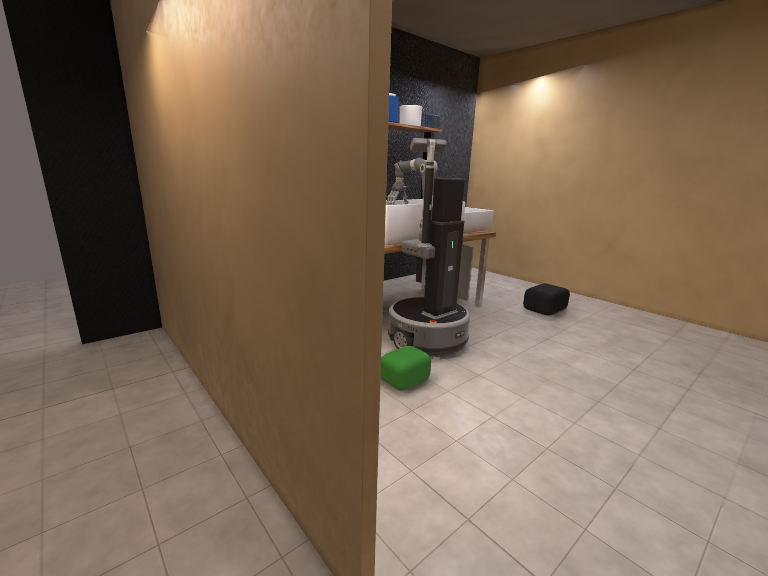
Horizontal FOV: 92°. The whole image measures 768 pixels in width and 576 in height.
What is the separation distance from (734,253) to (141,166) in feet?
14.878

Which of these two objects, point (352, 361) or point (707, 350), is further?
point (707, 350)

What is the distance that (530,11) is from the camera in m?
3.179

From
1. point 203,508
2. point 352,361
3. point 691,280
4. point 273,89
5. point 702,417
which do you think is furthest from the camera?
point 691,280

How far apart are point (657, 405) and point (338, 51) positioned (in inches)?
96.11

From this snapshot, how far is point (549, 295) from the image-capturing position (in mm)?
3360

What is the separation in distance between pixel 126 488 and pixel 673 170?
4.383 m

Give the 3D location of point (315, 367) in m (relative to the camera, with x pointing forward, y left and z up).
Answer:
(1.030, 0.188, -0.218)

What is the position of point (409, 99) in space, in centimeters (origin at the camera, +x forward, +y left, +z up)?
(396.2, -26.9, 199.2)

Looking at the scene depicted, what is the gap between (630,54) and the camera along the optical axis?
3.376m

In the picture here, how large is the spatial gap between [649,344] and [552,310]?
75.3 cm

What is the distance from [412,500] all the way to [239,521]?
0.645 metres

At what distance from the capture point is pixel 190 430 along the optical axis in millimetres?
1817

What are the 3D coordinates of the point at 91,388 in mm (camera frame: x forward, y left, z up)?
(2128, 1660, -570)

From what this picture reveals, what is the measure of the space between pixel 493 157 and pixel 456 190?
252.6cm

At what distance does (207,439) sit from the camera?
1.761 meters

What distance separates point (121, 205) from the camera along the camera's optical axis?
101.67 inches

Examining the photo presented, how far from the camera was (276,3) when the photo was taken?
33.89 inches

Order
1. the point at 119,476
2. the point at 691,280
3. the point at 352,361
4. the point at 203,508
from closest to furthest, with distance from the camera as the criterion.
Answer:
1. the point at 352,361
2. the point at 203,508
3. the point at 119,476
4. the point at 691,280

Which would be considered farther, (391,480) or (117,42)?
(117,42)

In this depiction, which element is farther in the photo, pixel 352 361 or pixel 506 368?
pixel 506 368

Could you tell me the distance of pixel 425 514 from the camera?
55.55 inches

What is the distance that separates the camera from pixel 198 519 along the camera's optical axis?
1363 millimetres
